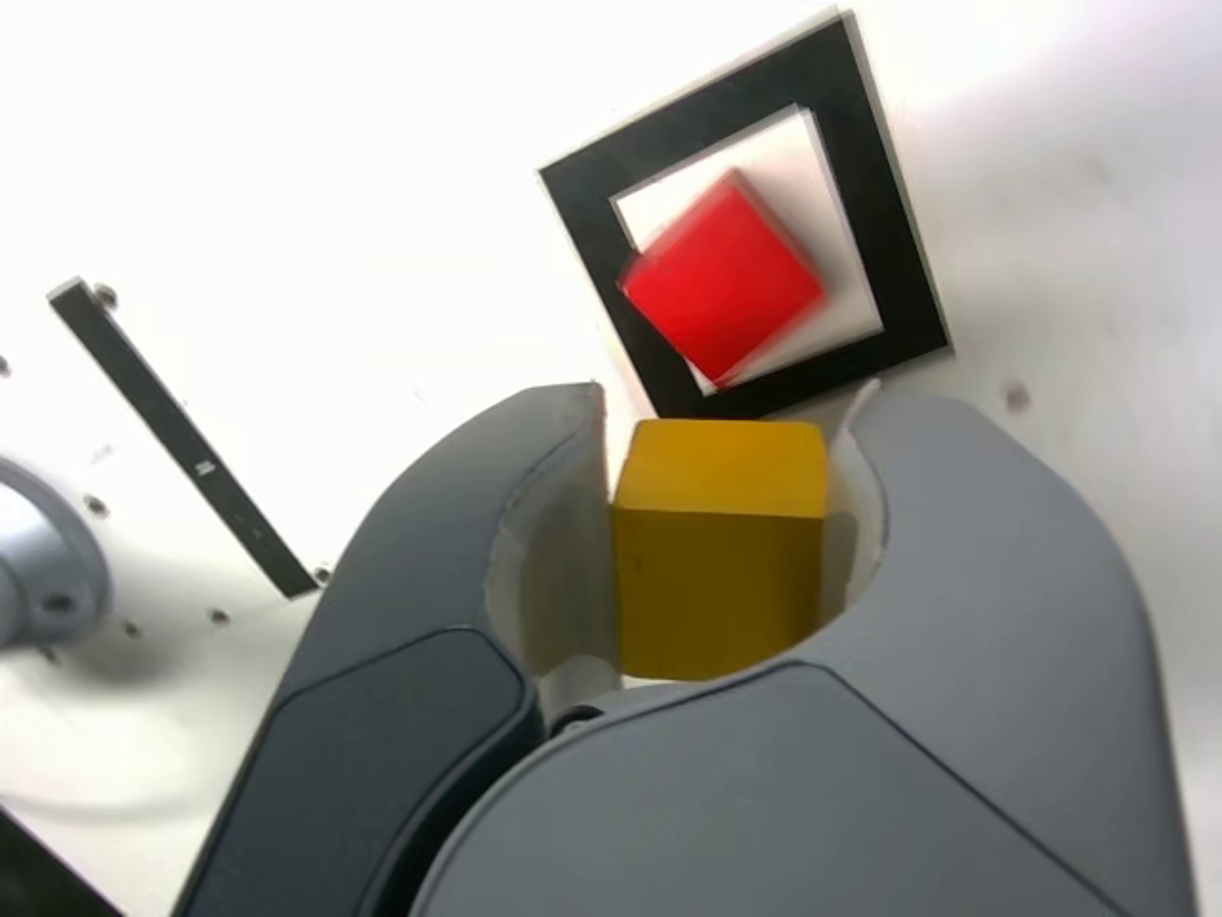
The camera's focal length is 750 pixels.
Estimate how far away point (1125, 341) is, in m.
0.230
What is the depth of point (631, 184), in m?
0.229
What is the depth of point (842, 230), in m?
0.226
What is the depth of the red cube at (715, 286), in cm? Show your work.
Physical size ≈ 4.4 cm
Opposite edges: (661, 332), (784, 231)
Size in the image = √((784 - 661)² + (332 - 231)²) = 159 px
Distance from the camera = focal length × physical size / size in the image = 750 × 4.4 / 159 = 20.8 cm
